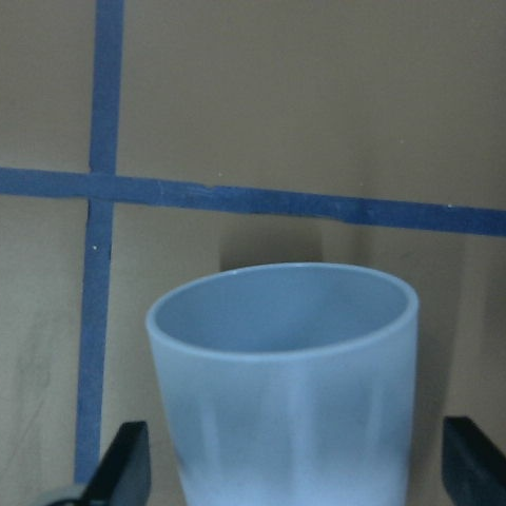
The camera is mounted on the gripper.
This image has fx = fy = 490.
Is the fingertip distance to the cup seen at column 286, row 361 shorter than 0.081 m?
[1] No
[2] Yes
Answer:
[2]
